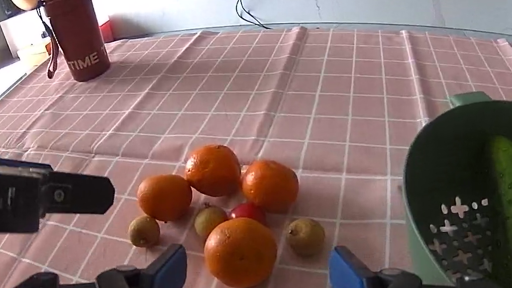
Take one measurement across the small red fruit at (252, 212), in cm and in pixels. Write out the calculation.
Physical size ≈ 2.5 cm
Opposite edges: (233, 208), (265, 215)
Apparent size = √((265 - 233)² + (215 - 208)²) = 33 px
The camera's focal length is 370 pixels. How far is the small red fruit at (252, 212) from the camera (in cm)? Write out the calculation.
Distance from the camera = focal length × physical size / apparent size = 370 × 2.5 / 33 = 28.0 cm
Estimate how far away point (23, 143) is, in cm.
44.5
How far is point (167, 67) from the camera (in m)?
0.541
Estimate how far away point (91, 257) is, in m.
0.285
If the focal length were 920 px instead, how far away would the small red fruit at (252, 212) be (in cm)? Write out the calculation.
Distance from the camera = focal length × physical size / apparent size = 920 × 2.5 / 33 = 69.7 cm
